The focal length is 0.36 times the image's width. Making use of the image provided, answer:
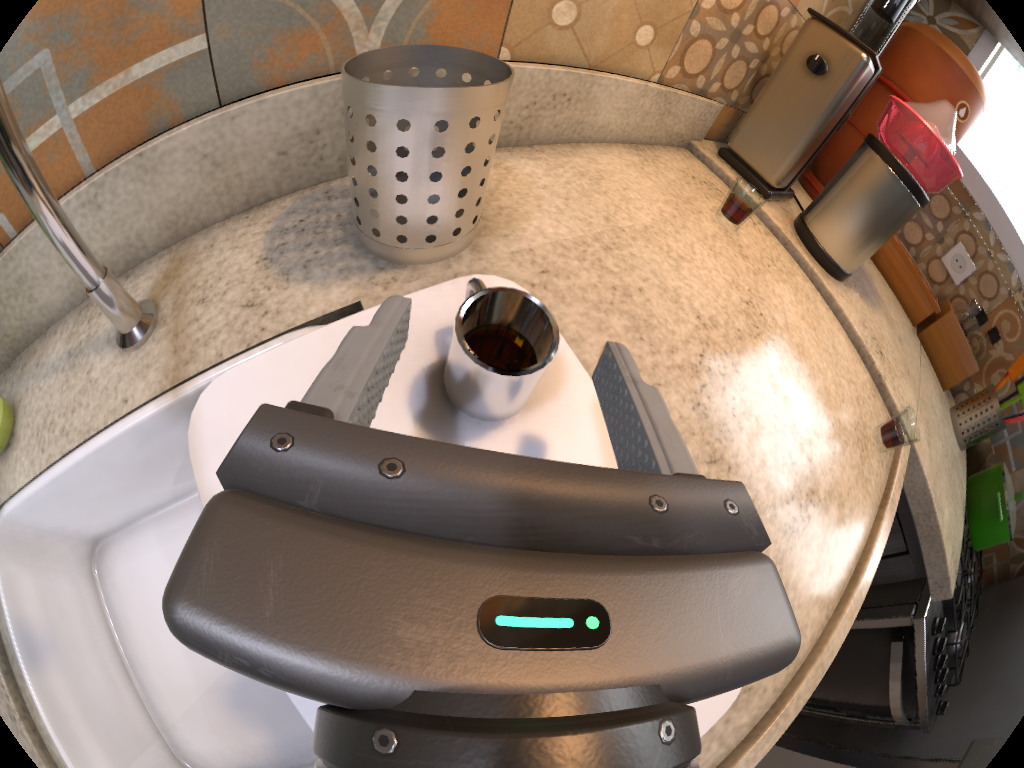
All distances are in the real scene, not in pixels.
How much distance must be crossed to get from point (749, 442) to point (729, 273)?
0.191 metres

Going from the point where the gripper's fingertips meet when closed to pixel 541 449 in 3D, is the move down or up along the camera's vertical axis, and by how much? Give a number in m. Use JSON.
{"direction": "down", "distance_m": 0.054}

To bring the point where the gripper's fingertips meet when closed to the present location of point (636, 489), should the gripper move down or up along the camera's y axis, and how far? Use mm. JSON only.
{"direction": "down", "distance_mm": 40}

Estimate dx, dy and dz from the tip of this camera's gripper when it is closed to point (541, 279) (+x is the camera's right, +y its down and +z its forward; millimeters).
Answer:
(24, -58, 111)

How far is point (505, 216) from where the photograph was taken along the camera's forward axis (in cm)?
28.6

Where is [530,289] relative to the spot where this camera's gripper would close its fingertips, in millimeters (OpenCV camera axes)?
(15, -49, 104)

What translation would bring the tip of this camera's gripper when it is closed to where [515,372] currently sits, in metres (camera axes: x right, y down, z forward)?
(0.003, 0.014, 0.001)

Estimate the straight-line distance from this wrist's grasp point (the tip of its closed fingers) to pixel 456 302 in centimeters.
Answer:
8.7

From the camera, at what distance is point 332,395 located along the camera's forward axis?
8.5 cm

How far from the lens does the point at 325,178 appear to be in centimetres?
26.1

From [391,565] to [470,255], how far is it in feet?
0.805

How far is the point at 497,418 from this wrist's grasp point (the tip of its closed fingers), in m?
0.057

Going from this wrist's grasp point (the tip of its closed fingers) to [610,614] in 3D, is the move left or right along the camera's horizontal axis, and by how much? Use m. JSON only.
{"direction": "right", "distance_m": 0.016}

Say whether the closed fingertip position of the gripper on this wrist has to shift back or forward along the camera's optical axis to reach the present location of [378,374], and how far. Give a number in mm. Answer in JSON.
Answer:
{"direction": "back", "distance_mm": 44}

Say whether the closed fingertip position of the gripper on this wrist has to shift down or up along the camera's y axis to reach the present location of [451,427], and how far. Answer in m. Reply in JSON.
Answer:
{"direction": "down", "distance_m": 0.042}

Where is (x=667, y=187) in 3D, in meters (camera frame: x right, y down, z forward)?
(0.192, -0.243, 0.382)

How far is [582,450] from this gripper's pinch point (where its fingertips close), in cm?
8.6

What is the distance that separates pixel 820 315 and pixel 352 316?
0.534 meters

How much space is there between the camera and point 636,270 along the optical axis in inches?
11.52

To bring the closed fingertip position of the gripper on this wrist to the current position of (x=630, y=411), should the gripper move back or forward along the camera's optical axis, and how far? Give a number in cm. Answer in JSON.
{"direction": "back", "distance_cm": 3.3}
